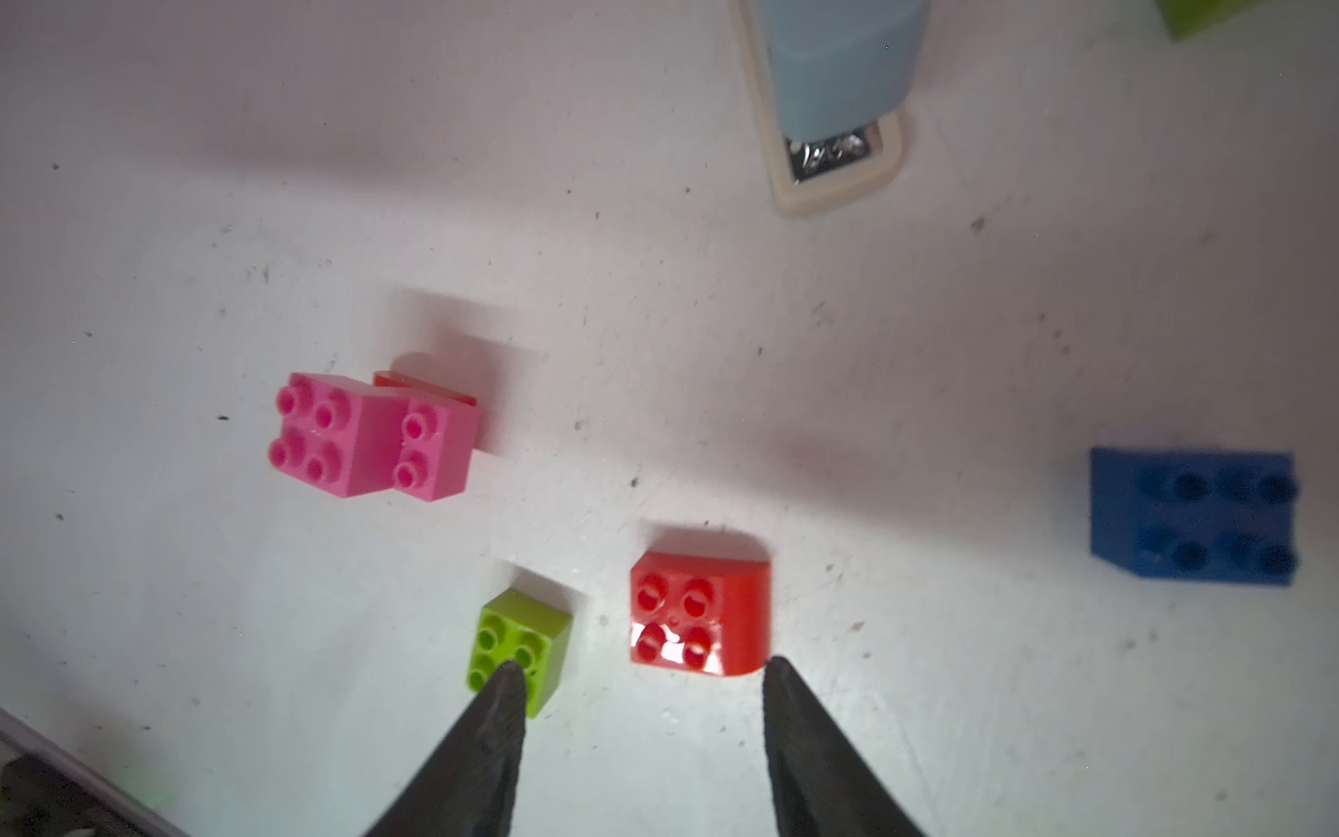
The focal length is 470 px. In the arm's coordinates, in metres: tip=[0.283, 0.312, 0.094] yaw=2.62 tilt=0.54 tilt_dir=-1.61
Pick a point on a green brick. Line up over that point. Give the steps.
Green brick: pixel (523, 632)
Spot straight below the gripper: (703, 582)
Error right in the image ≈ -0.069 m
Error up in the image ≈ -0.025 m
Image right, in the arm's axes = (cos(yaw), sin(yaw)) = (cos(2.62), sin(2.62)) = (-0.867, 0.498)
Image up, in the arm's axes = (-sin(yaw), cos(yaw)) = (-0.498, -0.867)
Move = error right × image right + error up × image up = -0.069 × (-0.867, 0.498) + (-0.025) × (-0.498, -0.867) = (0.072, -0.013) m
Goal = tip + move = (0.283, 0.312) + (0.072, -0.013) = (0.355, 0.299) m
Distance to move = √(0.072² + (-0.013)²) = 0.073 m
Lined up before the move (within 0.02 m)? 0.073 ≥ 0.02, so no
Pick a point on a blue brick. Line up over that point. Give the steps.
Blue brick: pixel (1192, 513)
Spot straight below the gripper: (703, 582)
Error right in the image ≈ 0.127 m
Error up in the image ≈ 0.029 m
Image right, in the arm's axes = (cos(yaw), sin(yaw)) = (cos(2.62), sin(2.62)) = (-0.867, 0.498)
Image up, in the arm's axes = (-sin(yaw), cos(yaw)) = (-0.498, -0.867)
Move = error right × image right + error up × image up = 0.127 × (-0.867, 0.498) + 0.029 × (-0.498, -0.867) = (-0.125, 0.038) m
Goal = tip + move = (0.283, 0.312) + (-0.125, 0.038) = (0.158, 0.350) m
Distance to move = √((-0.125)² + 0.038²) = 0.131 m
Lined up before the move (within 0.02 m)? 0.131 ≥ 0.02, so no
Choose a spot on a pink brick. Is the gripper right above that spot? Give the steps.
Pink brick: pixel (337, 446)
Spot straight below the gripper: (703, 582)
Error right in the image ≈ -0.118 m
Error up in the image ≈ 0.042 m
Image right, in the arm's axes = (cos(yaw), sin(yaw)) = (cos(2.62), sin(2.62)) = (-0.867, 0.498)
Image up, in the arm's axes = (-sin(yaw), cos(yaw)) = (-0.498, -0.867)
Move = error right × image right + error up × image up = -0.118 × (-0.867, 0.498) + 0.042 × (-0.498, -0.867) = (0.081, -0.095) m
Goal = tip + move = (0.283, 0.312) + (0.081, -0.095) = (0.364, 0.217) m
Distance to move = √(0.081² + (-0.095)²) = 0.125 m
Lined up (within 0.02 m)? 0.125 ≥ 0.02, so no
